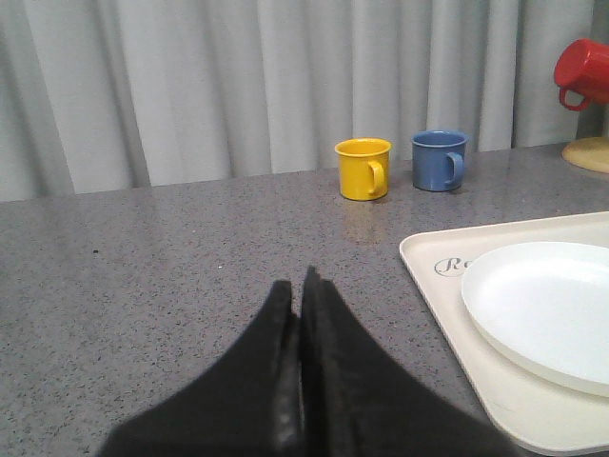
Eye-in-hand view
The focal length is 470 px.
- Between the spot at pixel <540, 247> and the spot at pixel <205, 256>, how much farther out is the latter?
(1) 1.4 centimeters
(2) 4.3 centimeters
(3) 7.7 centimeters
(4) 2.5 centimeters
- (3) 7.7 centimeters
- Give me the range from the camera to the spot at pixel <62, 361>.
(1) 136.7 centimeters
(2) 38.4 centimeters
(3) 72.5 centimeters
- (2) 38.4 centimeters
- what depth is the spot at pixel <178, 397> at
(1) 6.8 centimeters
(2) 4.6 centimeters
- (1) 6.8 centimeters
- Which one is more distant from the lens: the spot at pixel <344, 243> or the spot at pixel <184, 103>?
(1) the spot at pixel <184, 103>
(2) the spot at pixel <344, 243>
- (1) the spot at pixel <184, 103>
